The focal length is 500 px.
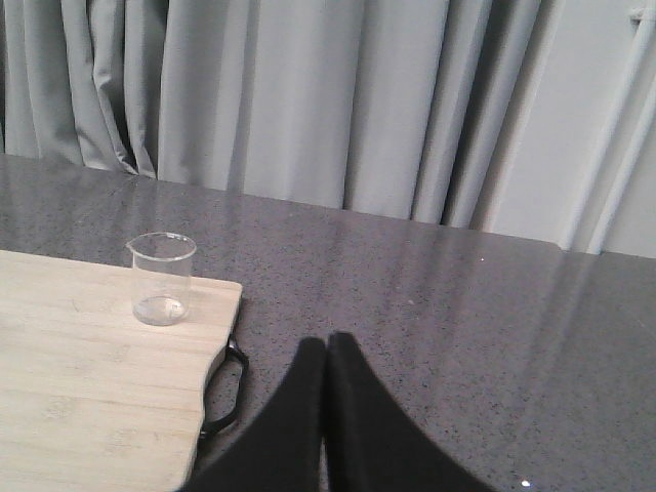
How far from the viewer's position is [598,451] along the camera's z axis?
376mm

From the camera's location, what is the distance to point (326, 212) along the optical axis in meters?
0.774

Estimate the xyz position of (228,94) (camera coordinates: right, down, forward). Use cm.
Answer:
(-15.8, -21.3, 76.6)

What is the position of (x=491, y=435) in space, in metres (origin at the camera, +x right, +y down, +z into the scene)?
(0.118, 0.147, 0.373)

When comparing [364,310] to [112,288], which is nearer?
[112,288]

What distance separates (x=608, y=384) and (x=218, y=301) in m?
0.361

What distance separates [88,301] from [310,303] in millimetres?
201

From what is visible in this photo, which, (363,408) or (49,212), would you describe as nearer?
(363,408)

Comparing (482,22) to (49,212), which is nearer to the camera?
(49,212)

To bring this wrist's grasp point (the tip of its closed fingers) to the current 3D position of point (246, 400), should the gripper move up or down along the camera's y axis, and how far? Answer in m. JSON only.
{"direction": "down", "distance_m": 0.087}

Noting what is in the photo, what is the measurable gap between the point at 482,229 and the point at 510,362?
0.382m

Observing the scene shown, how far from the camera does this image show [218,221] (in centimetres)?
67.1

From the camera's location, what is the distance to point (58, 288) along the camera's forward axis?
1.407 feet

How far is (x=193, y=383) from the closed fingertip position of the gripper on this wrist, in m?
0.257

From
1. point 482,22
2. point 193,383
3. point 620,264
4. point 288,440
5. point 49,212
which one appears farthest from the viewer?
point 620,264

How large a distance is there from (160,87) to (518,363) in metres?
0.606

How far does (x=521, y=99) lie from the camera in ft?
2.449

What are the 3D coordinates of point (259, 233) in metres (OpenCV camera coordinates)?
(-0.094, -0.002, 0.657)

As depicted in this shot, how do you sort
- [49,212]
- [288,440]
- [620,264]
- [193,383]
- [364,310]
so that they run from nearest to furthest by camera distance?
[288,440] < [193,383] < [364,310] < [49,212] < [620,264]

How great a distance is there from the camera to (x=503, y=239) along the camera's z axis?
78.6cm

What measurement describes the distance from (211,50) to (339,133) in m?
0.222

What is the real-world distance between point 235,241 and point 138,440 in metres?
0.346

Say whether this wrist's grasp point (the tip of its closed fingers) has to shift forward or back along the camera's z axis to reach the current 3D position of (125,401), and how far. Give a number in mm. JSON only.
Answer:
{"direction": "forward", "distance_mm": 203}

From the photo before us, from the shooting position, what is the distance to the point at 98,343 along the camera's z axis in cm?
37.0

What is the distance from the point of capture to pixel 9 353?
346mm

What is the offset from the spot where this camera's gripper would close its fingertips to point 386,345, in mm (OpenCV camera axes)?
(50, 69, 341)

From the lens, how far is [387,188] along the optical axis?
0.790m
